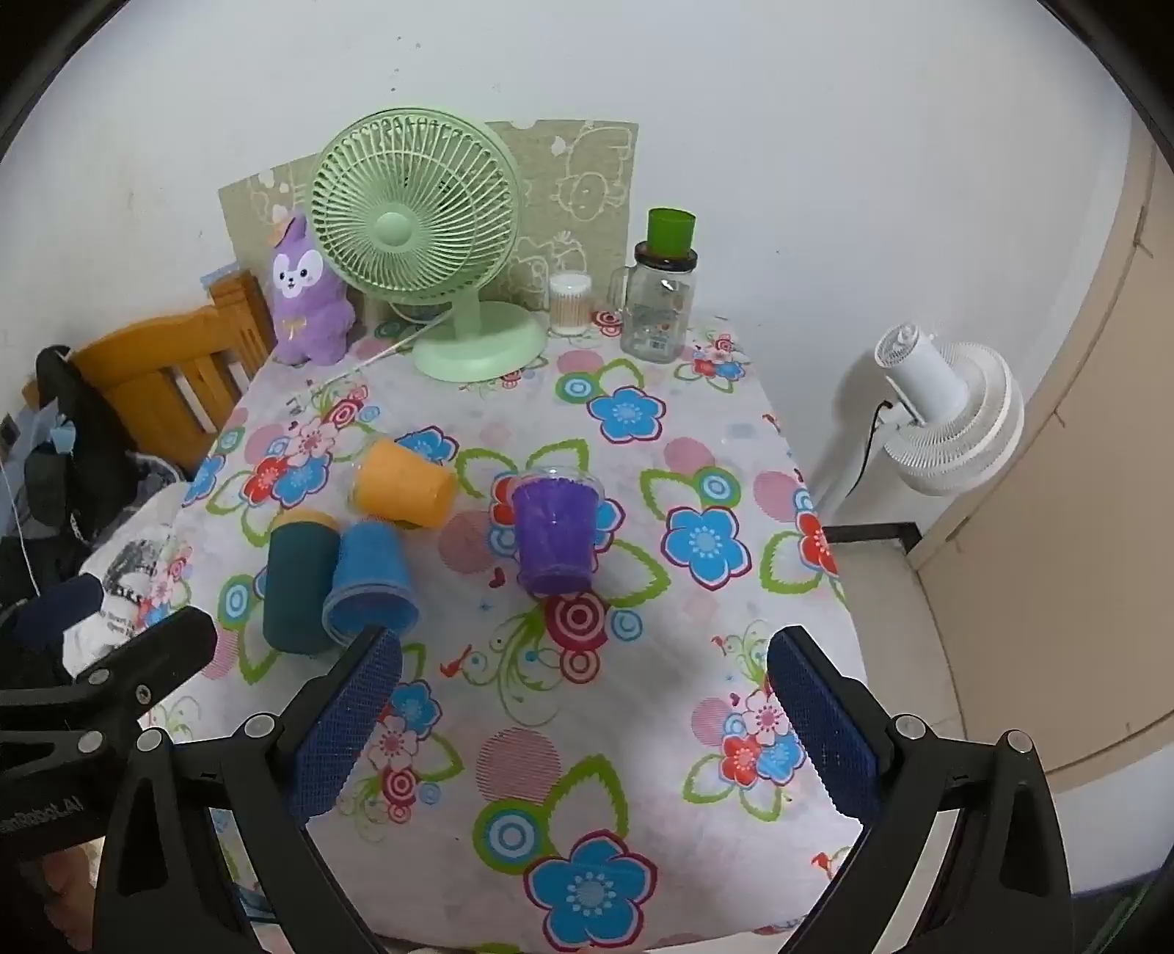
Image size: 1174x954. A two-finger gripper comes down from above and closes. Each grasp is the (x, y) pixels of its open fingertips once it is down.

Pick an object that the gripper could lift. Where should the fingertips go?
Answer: [[503, 541], [610, 539]]

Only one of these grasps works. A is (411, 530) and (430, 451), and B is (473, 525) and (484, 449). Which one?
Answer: A

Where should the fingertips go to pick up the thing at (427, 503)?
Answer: [[390, 522], [423, 452]]

